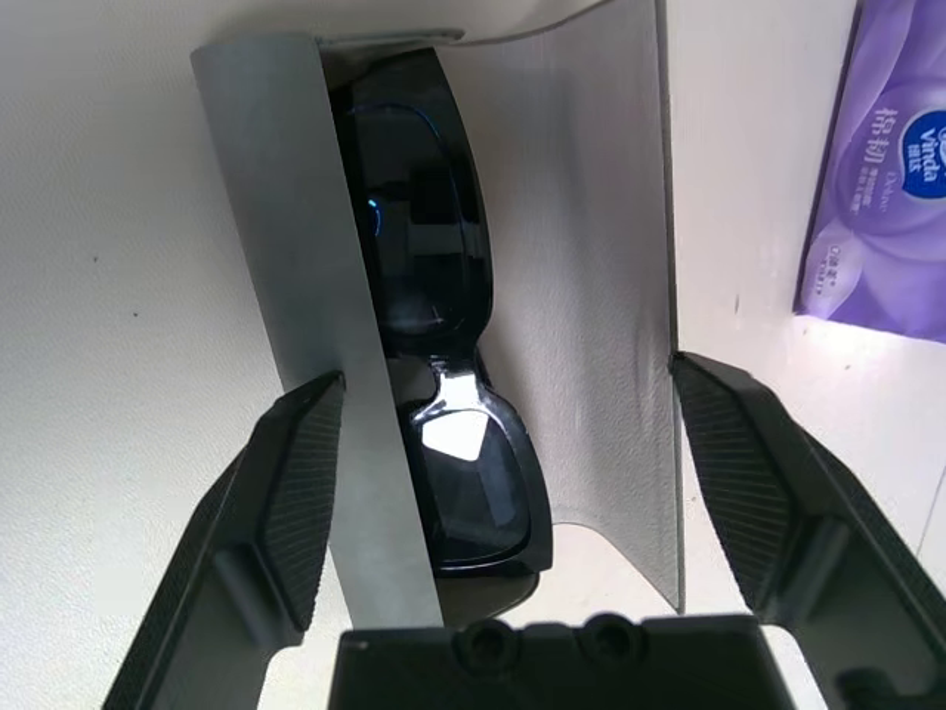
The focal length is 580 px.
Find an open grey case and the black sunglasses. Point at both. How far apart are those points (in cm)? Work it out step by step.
Open grey case: at (591, 266), depth ≈ 15.4 cm
Black sunglasses: at (445, 370), depth ≈ 13.8 cm
Offset across the image ≈ 4.7 cm
Depth offset = 15.4 - 13.8 = 1.6 cm
Straight-line distance = √(offset across the image² + depth offset²) = √(4.7² + 1.6²) = 5.0 cm
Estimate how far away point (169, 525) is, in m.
0.145
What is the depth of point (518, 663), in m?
0.062
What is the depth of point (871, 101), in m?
0.204
